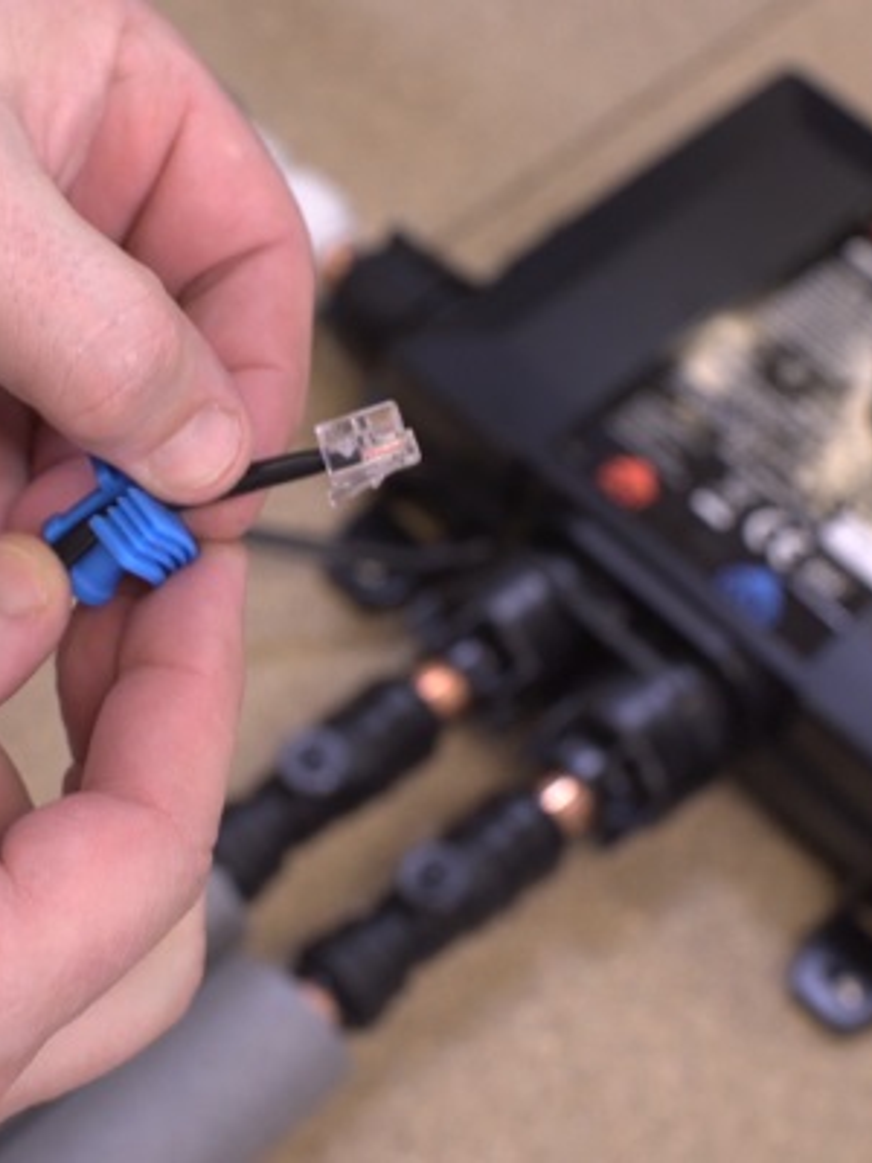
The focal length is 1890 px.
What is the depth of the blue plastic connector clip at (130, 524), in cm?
46.1
